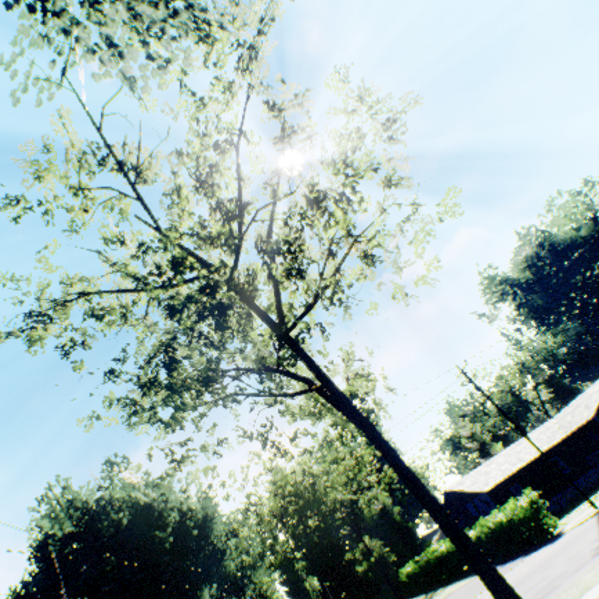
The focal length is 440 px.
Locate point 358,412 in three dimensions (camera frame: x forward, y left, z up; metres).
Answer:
(14.63, -1.89, -3.84)

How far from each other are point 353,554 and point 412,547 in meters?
18.6

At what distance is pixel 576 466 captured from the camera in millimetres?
41781

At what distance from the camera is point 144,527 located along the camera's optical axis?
174 ft

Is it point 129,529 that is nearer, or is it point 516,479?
point 516,479

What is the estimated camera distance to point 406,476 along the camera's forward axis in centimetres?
1363

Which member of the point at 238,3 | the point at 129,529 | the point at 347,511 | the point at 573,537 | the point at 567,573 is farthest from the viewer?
the point at 347,511

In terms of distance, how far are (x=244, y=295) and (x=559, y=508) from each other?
3910cm

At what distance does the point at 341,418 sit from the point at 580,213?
80.0 meters

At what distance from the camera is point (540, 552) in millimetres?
25999

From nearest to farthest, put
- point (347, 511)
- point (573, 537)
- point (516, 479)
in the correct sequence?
1. point (573, 537)
2. point (516, 479)
3. point (347, 511)

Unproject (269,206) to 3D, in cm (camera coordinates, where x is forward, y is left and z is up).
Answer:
(1450, 107, 286)

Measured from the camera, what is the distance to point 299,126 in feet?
47.8

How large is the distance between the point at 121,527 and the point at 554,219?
80.6 m

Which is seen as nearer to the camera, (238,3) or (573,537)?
(238,3)

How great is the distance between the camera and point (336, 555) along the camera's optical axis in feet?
179

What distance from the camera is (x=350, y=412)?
14.6 meters

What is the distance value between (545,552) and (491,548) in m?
10.9

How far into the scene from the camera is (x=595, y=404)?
40204mm

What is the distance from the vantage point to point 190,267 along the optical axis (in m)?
14.7

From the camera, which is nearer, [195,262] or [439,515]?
[439,515]

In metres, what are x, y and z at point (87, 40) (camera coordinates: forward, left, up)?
(11.47, 5.41, 6.44)

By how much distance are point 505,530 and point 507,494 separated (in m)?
8.33
